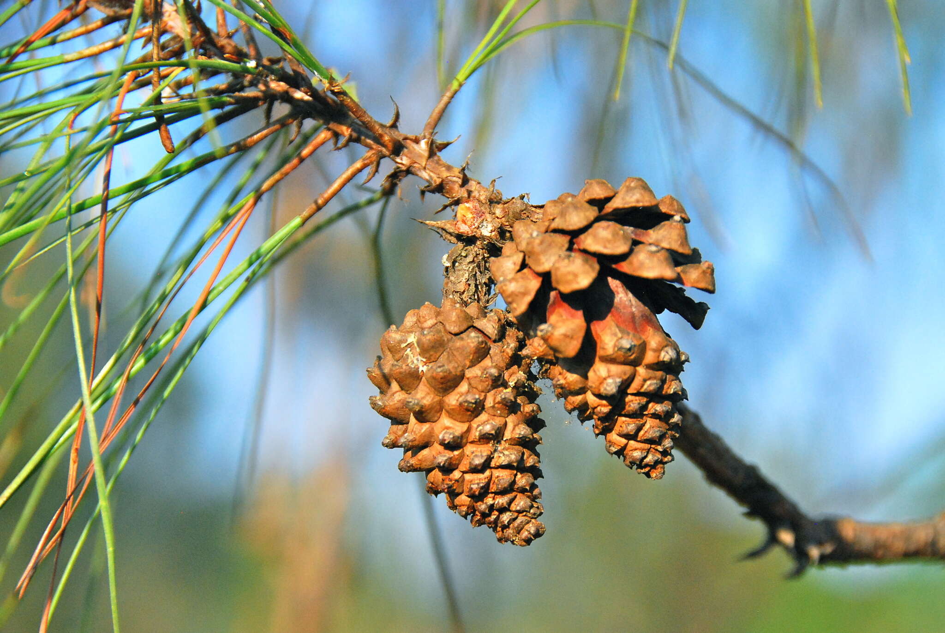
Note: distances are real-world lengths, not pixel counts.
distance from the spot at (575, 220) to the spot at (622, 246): 11 millimetres
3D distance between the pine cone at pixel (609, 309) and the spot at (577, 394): 19 millimetres
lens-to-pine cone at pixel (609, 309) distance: 170 millimetres
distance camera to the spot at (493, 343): 182 millimetres
